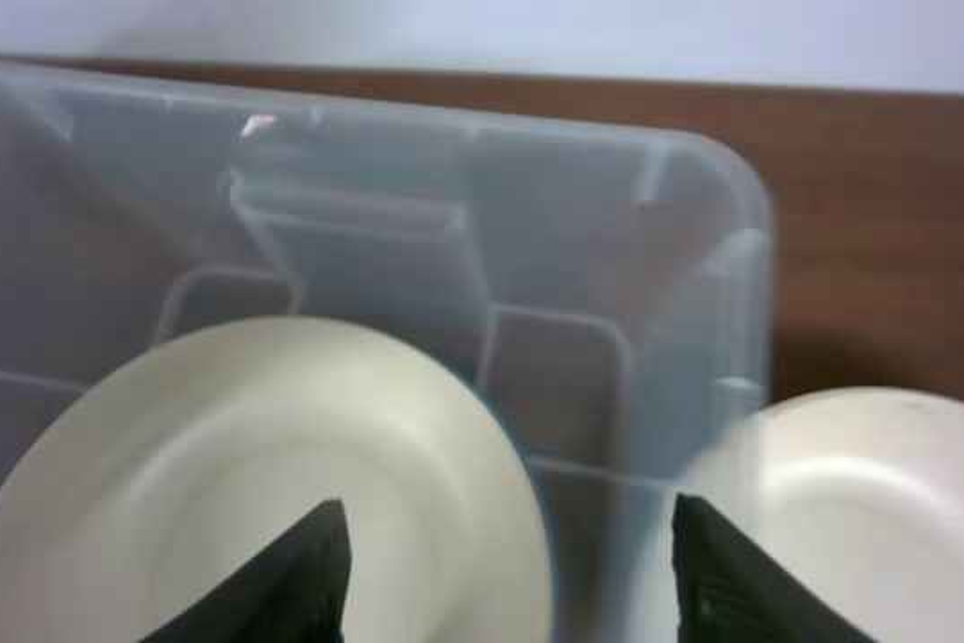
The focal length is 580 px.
Q: For a straight-on approach to the container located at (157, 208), what lateral and vertical repositioning does the gripper need first, in millimetres?
A: left by 150 mm, up by 11 mm
Q: What distance is the container from the camera at, in millimetres?
A: 252 mm
